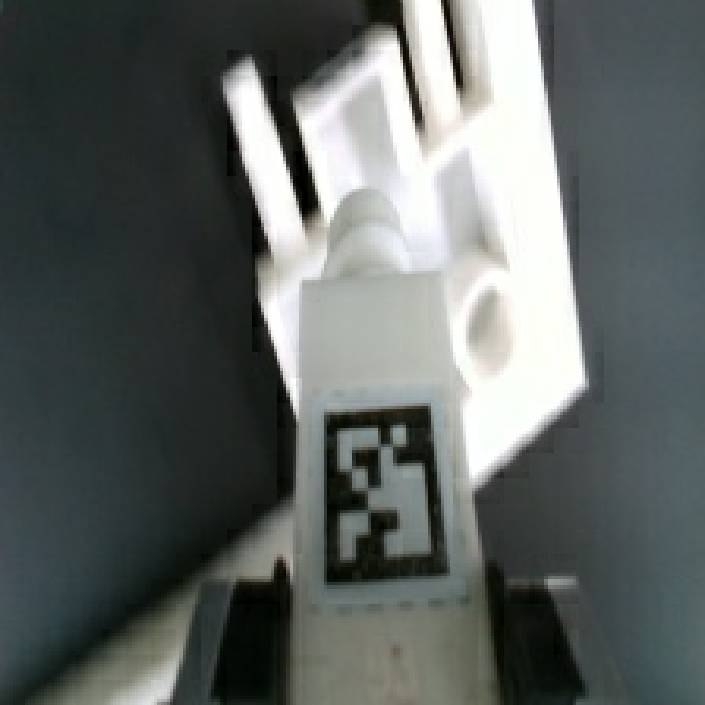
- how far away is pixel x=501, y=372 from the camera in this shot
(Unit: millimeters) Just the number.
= 223
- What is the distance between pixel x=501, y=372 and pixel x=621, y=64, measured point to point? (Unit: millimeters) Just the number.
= 103
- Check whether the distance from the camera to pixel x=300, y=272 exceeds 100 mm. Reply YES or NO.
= YES
